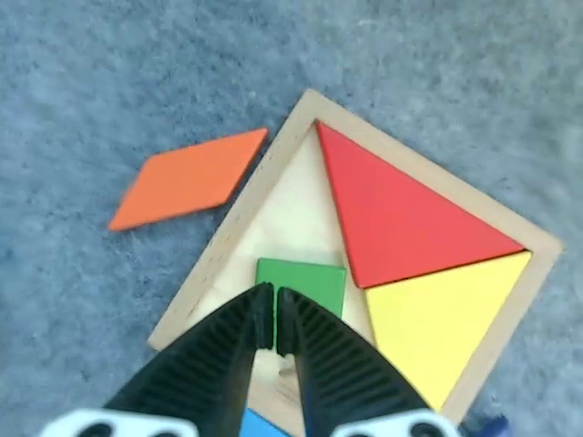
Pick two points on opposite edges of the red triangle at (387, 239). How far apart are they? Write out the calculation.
True size ≈ 4.8 cm
Opposite edges: (360, 286), (422, 183)
Size in pixels = √((422 − 360)² + (286 − 183)²) = 120 px
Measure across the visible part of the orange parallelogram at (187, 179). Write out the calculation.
True size ≈ 2.6 cm
Opposite edges: (180, 149), (196, 211)
Size in pixels = √((196 − 180)² + (211 − 149)²) = 64 px
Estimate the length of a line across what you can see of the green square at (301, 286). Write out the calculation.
True size ≈ 3.5 cm
Opposite edges: (255, 281), (344, 292)
Size in pixels = √((344 − 255)² + (292 − 281)²) = 90 px
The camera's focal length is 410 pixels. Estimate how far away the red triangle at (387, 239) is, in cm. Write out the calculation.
Distance from the camera = focal length × true size ÷ size in pixels = 410 × 4.8 ÷ 120 = 16.4 cm
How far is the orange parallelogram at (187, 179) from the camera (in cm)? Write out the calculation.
Distance from the camera = focal length × true size ÷ size in pixels = 410 × 2.6 ÷ 64 = 16.7 cm
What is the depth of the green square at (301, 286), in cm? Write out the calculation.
Distance from the camera = focal length × true size ÷ size in pixels = 410 × 3.5 ÷ 90 = 15.9 cm
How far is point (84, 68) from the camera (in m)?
0.173
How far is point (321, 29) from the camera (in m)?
0.175
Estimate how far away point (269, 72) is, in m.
0.174
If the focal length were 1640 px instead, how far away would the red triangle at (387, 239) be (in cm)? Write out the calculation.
Distance from the camera = focal length × true size ÷ size in pixels = 1640 × 4.8 ÷ 120 = 65.6 cm
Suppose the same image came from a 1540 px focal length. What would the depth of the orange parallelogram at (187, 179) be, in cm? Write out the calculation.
Distance from the camera = focal length × true size ÷ size in pixels = 1540 × 2.6 ÷ 64 = 62.6 cm
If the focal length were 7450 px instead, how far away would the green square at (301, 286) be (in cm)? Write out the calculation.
Distance from the camera = focal length × true size ÷ size in pixels = 7450 × 3.5 ÷ 90 = 289.7 cm
